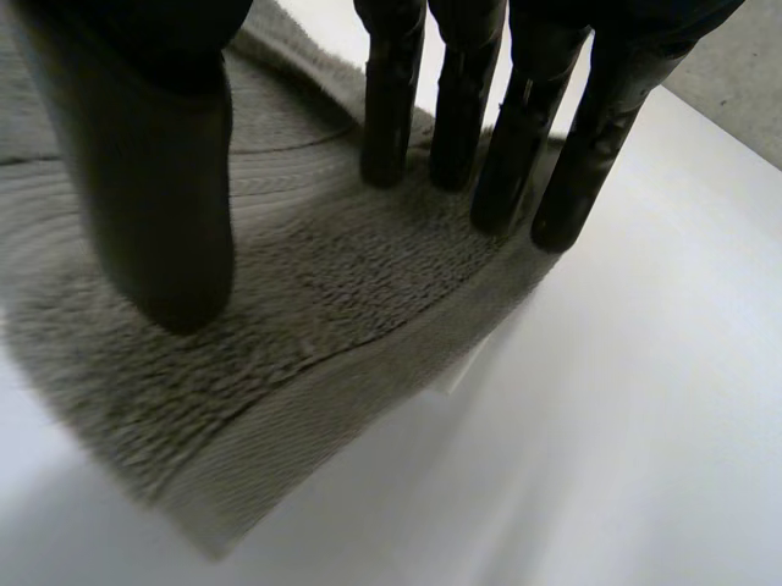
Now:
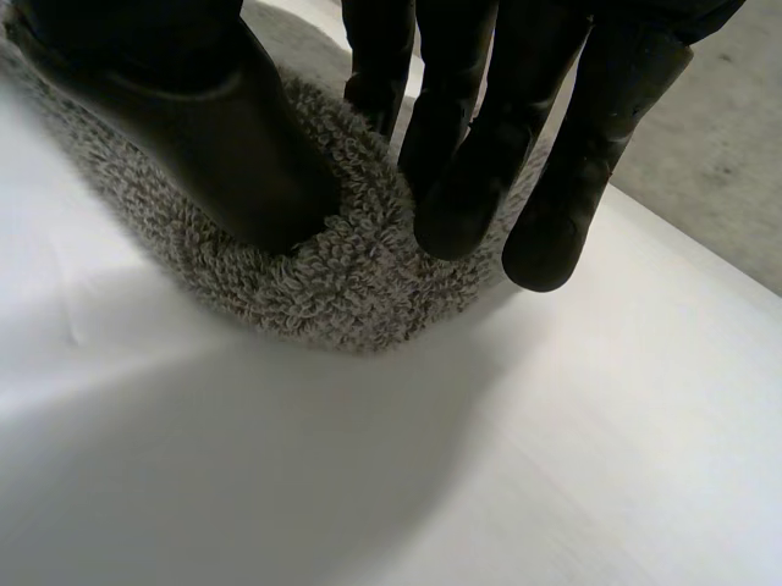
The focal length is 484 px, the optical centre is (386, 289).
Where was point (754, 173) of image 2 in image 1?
out of view
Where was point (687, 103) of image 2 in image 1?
out of view
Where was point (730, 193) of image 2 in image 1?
out of view
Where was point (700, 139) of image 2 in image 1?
out of view
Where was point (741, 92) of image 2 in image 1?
out of view
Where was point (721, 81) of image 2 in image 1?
out of view
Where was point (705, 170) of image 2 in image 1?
out of view
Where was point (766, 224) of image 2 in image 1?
out of view
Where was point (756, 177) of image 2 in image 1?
out of view
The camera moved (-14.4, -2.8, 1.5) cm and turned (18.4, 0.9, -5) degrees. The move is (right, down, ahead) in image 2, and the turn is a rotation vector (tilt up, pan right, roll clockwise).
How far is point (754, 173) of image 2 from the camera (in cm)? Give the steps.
Match in image 1: out of view, so can't triangulate
Estimated depth ≈ 51.5 cm
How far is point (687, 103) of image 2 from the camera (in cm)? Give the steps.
Match in image 1: out of view, so can't triangulate
Estimated depth ≈ 53.6 cm
